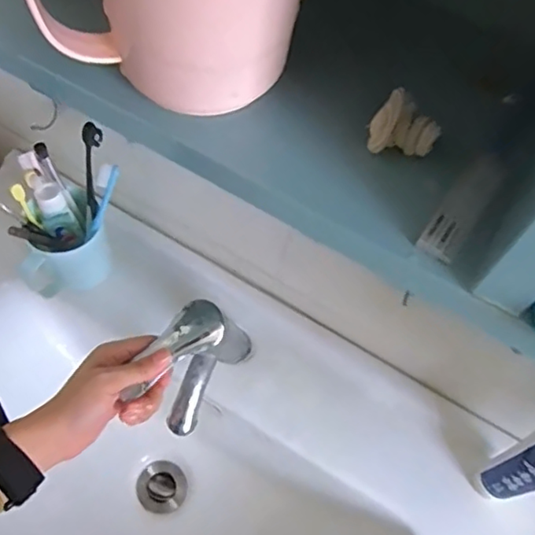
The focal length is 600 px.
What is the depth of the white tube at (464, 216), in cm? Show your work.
Edge pixels: (495, 158), (431, 257)
Actual span ≈ 4.5 cm
Span in pixels = √((495 − 431)² + (257 − 158)²) = 118 px
Distance = focal length × actual span ÷ span in pixels = 600 × 4.5 ÷ 118 = 22.9 cm
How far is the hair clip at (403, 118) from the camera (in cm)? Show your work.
Edge pixels: (367, 128), (440, 128)
Actual span ≈ 2.8 cm
Span in pixels = 440 − 367 = 73 px
Distance = focal length × actual span ÷ span in pixels = 600 × 2.8 ÷ 73 = 23.0 cm
